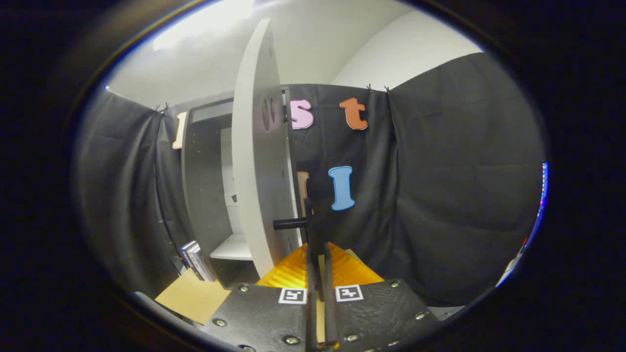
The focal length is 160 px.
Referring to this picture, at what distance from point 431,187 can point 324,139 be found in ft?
2.401

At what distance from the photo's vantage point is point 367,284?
67 mm

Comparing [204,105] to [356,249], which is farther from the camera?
[356,249]

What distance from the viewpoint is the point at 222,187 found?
2.266 ft

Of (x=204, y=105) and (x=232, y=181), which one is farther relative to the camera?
(x=232, y=181)

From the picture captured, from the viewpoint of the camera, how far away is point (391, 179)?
102.8 cm

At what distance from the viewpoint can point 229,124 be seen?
0.629m

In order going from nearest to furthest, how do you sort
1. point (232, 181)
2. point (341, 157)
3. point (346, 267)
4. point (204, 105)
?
1. point (346, 267)
2. point (204, 105)
3. point (232, 181)
4. point (341, 157)

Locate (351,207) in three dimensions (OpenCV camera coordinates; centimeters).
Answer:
(22.0, 18.1, 99.9)

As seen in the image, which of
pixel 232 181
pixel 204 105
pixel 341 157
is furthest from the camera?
pixel 341 157

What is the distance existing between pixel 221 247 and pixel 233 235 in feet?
0.513

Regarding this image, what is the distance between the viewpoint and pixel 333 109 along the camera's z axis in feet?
3.124

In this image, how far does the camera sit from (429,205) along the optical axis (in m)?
0.783

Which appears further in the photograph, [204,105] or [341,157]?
[341,157]

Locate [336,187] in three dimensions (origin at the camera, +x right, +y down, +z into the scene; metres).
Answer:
(0.114, 0.039, 0.969)

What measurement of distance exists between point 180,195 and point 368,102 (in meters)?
1.475

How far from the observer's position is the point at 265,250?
0.112 meters

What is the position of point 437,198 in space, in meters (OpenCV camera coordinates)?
(0.689, 0.108, 0.729)

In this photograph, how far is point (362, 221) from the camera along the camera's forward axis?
3.330 ft

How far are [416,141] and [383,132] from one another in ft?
0.831

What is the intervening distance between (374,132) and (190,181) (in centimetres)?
108.4

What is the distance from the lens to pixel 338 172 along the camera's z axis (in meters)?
0.969

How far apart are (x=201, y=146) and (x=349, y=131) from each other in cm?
85.3
